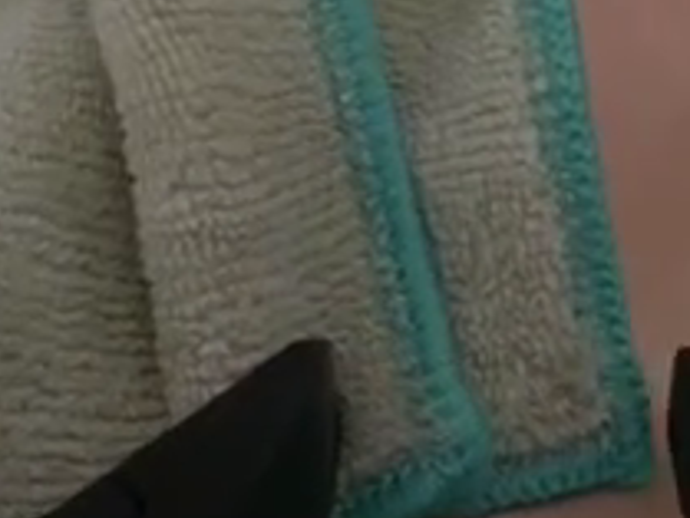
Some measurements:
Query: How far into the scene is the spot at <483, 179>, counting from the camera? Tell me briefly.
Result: That's 11.6 cm.
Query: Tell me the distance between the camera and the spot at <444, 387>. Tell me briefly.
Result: Its depth is about 10.3 cm.
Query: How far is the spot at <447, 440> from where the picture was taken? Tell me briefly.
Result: 10.0 cm or so.
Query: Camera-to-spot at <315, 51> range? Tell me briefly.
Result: It's roughly 11.4 cm from the lens.
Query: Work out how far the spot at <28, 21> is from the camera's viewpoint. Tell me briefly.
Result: Roughly 11.7 cm.
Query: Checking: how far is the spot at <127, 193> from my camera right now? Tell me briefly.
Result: 11.3 cm, roughly.
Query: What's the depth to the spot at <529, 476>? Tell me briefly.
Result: The depth is 10.2 cm.
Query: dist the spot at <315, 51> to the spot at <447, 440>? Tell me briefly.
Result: Estimated: 4.3 cm.
